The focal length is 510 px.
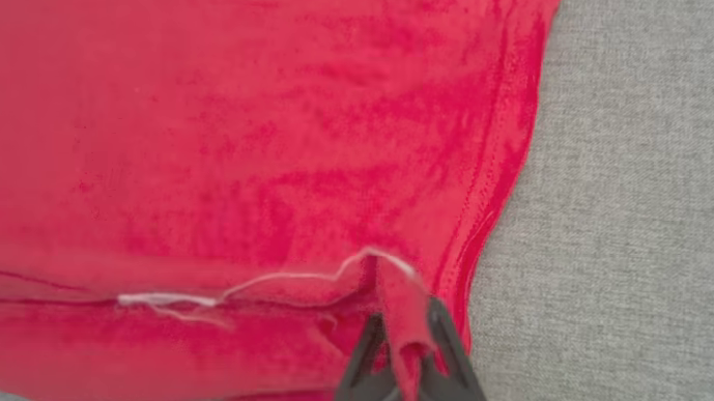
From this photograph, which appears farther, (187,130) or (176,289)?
(187,130)

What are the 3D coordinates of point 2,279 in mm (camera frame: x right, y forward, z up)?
(-120, 176, -27)

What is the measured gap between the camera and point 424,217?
0.15 meters

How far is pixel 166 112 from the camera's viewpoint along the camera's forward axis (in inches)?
7.76

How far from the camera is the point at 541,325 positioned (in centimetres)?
14.1

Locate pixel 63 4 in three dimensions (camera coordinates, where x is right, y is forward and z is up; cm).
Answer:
(-12.6, 23.5, 8.4)

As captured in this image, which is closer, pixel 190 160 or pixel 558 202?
pixel 558 202

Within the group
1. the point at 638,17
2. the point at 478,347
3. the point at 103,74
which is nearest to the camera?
the point at 478,347

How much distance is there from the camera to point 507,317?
0.14 m

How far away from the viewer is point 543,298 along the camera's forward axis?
14.4 centimetres

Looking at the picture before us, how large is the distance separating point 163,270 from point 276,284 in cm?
4.0

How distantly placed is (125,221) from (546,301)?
0.467 ft

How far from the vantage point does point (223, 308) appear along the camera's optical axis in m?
0.16

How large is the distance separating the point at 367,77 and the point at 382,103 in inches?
0.50

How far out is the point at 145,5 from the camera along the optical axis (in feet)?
0.73

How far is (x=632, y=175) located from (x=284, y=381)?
12.2 centimetres

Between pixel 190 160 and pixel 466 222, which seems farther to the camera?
pixel 190 160

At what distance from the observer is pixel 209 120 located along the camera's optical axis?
0.627ft

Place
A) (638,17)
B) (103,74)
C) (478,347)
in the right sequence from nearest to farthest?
(478,347) < (638,17) < (103,74)

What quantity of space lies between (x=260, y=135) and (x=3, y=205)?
0.336 ft

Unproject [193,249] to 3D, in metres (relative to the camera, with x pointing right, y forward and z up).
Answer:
(-0.054, 0.171, -0.016)

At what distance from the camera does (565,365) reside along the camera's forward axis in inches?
5.34

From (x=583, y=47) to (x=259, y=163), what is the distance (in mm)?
118
